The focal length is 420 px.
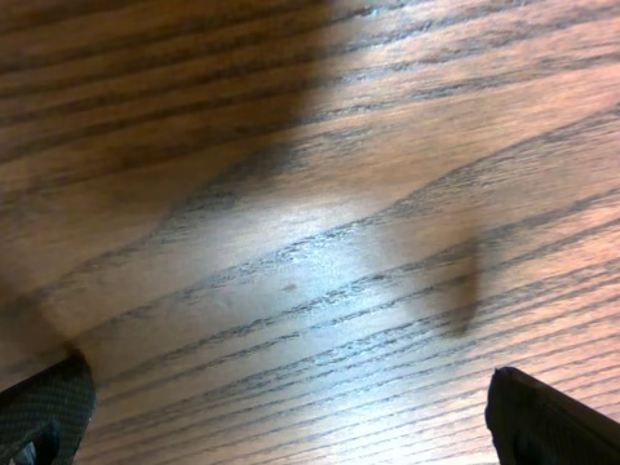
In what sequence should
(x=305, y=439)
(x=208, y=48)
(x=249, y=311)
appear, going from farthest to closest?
(x=305, y=439) → (x=249, y=311) → (x=208, y=48)

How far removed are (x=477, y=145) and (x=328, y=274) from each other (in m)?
0.037

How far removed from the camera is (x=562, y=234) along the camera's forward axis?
0.089 meters

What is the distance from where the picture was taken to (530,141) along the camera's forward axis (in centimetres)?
7.6

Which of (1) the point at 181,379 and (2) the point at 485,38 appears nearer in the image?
(2) the point at 485,38

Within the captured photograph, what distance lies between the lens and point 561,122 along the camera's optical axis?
0.075 m

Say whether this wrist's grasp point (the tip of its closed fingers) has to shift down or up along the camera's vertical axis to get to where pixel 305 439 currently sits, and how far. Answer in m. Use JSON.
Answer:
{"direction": "down", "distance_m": 0.026}

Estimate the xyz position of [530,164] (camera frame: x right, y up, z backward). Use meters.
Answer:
(0.040, 0.012, -0.079)

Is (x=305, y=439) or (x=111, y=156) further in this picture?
(x=305, y=439)

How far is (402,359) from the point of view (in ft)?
0.346

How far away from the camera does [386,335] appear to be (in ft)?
0.326

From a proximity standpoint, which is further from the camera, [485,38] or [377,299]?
[377,299]

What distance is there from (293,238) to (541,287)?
0.060 meters

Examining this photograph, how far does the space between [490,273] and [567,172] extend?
2.5 centimetres

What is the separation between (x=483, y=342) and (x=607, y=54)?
6.7cm

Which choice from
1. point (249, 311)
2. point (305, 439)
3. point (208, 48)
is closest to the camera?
point (208, 48)

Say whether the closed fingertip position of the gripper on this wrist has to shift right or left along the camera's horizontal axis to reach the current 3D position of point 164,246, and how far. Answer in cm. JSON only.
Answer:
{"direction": "left", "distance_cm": 2.2}

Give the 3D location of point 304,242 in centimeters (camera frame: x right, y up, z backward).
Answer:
(-0.1, -0.2, -8.1)

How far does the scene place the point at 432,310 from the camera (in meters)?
0.097

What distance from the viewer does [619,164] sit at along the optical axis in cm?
8.2

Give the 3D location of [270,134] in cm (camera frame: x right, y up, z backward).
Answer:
(-0.7, 1.6, -6.8)

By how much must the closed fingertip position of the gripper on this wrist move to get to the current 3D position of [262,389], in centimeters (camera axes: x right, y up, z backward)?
(-0.7, -0.5, -1.0)

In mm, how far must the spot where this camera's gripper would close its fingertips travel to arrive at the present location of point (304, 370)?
8

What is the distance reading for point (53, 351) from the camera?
8.8cm

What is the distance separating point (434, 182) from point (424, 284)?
0.98 inches

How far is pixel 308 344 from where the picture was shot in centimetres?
9.7
